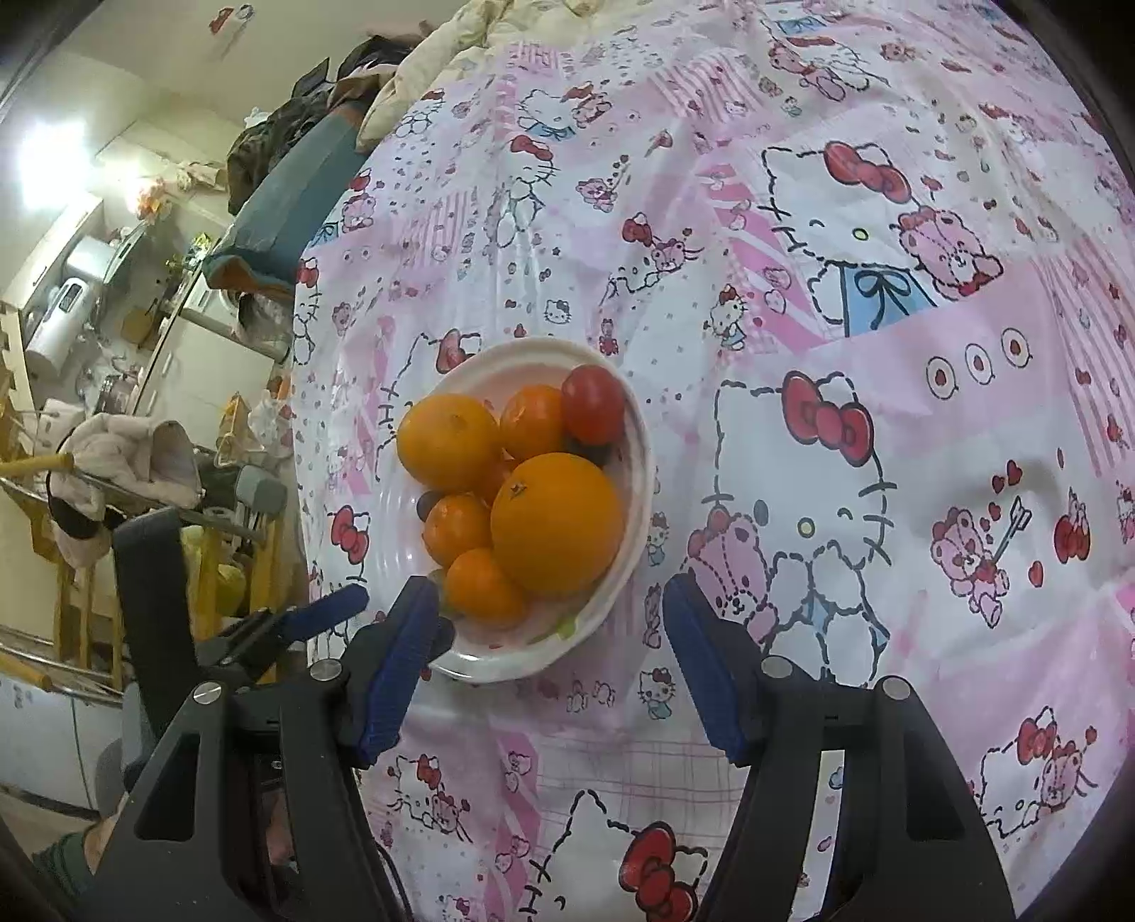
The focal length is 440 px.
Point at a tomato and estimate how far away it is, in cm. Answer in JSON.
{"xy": [593, 395], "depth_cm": 19.5}
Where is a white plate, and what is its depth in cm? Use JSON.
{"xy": [482, 654], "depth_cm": 21.1}
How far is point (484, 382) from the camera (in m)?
0.276
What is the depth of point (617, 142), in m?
0.288
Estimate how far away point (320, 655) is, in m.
0.294
